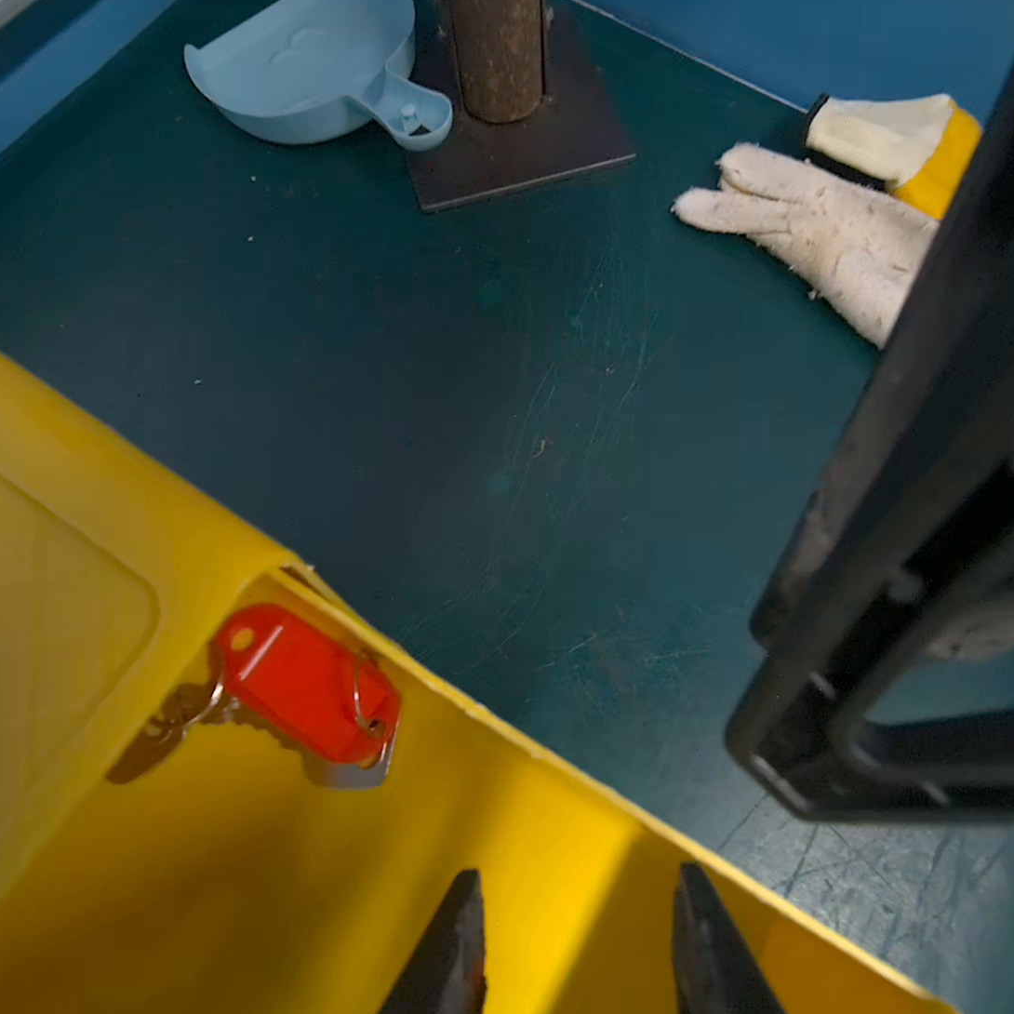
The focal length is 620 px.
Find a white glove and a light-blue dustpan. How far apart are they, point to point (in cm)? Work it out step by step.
White glove: pixel (847, 234), depth ≈ 36.8 cm
Light-blue dustpan: pixel (308, 68), depth ≈ 39.6 cm
Gap in the image plane ≈ 34.9 cm
Depth gap = 39.6 - 36.8 = 2.8 cm
Total distance = √(gap in the image plane² + depth gap²) = √(34.9² + 2.8²) = 35.0 cm
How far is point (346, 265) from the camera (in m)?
0.364
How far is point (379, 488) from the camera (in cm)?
32.4
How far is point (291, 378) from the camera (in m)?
0.340
